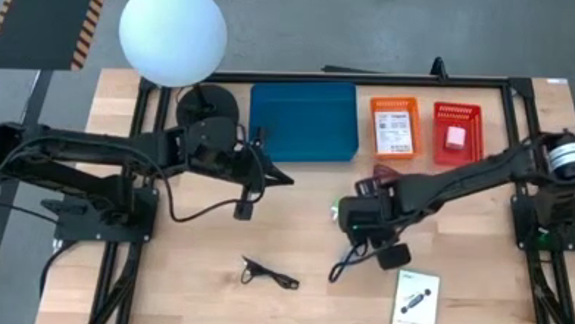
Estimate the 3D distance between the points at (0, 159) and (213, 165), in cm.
31.9
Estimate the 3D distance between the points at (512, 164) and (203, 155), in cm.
48.8
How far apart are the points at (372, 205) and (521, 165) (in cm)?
25.6
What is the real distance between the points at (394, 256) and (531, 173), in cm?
34.1
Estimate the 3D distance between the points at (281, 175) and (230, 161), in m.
0.108
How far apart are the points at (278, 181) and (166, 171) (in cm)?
20.7
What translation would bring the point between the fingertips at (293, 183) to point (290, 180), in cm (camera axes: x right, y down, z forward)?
-0.5, -0.6, -0.9
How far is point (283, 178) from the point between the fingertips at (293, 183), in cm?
2.3
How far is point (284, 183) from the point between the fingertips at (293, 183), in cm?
2.3
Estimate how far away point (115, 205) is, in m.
0.901
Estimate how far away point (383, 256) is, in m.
0.920
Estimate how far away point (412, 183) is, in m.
0.780
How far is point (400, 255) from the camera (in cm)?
92.5
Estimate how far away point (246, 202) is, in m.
0.840
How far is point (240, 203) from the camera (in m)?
0.843
